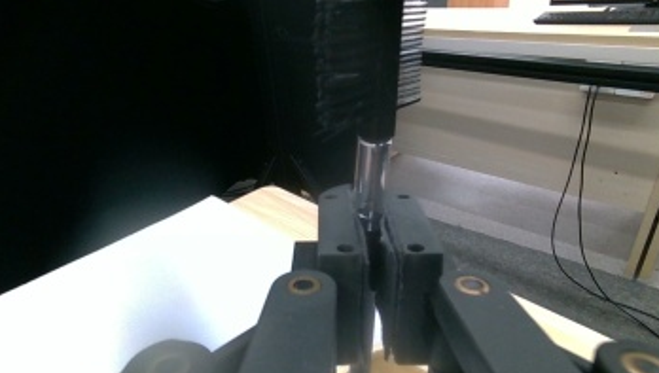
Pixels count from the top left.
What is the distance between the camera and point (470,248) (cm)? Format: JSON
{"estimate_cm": 153.3}
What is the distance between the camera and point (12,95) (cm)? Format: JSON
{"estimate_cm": 76.0}
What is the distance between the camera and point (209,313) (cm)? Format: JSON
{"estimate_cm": 39.7}
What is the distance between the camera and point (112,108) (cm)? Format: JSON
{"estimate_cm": 89.8}
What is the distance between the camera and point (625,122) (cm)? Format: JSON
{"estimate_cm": 113.0}
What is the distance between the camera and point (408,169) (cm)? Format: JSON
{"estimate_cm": 195.1}
